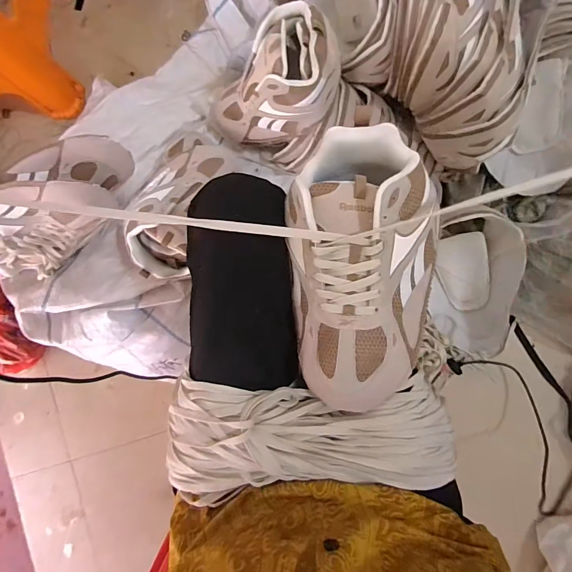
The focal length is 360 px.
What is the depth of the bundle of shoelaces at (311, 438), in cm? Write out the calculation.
Opposite edges: (168, 440), (452, 436)
True size ~ 28.8 cm
Size in the image = sqrt((452 - 168)**2 + (440 - 436)**2) = 284 px
Distance = focal length * true size / size in the image = 360 * 28.8 / 284 = 36.5 cm
